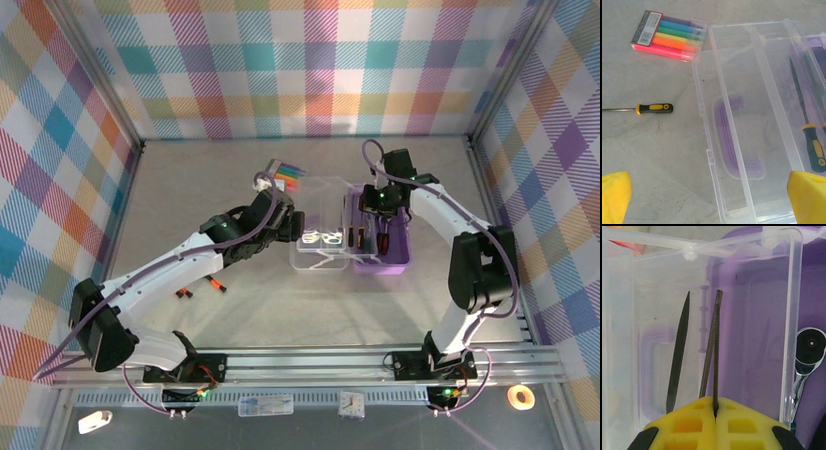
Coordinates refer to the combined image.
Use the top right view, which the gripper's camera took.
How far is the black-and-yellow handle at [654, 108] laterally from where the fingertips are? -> 8.9 centimetres to the left
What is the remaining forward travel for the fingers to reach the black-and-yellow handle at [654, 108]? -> ~21.0 centimetres
